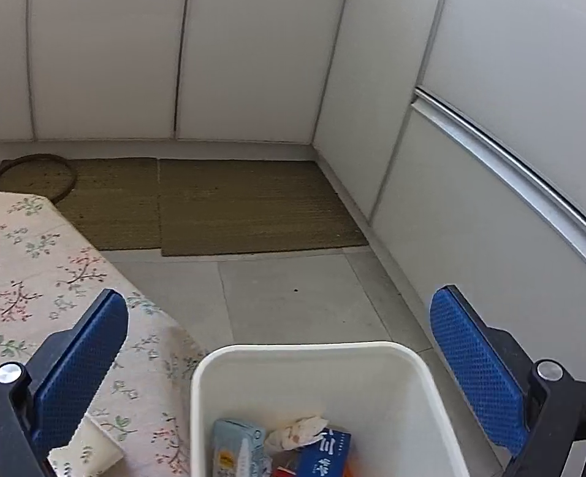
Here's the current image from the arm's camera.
Q1. Would you say the crushed paper cup at pixel (x=91, y=455) is behind the blue box at pixel (x=324, y=458), depth-wise, from the camera's view?
A1. no

Q2. Would you say the spot at pixel (x=274, y=30) is behind the small carton at pixel (x=235, y=458), depth-wise, from the camera's view?
A2. yes

Q3. Would you say the spot at pixel (x=446, y=450) is behind the spot at pixel (x=492, y=266), depth-wise, from the camera's view?
A3. no

Q4. Would you say the spot at pixel (x=536, y=237) is behind the spot at pixel (x=182, y=307), depth-wise, from the camera's view?
A4. no

Q5. Would you say the spot at pixel (x=133, y=191) is behind the white bin at pixel (x=306, y=350), depth-wise, from the camera's view?
A5. yes

Q6. If I'm looking through this camera, how far away is the spot at pixel (x=327, y=379)?
A6. About 37.3 cm from the camera.

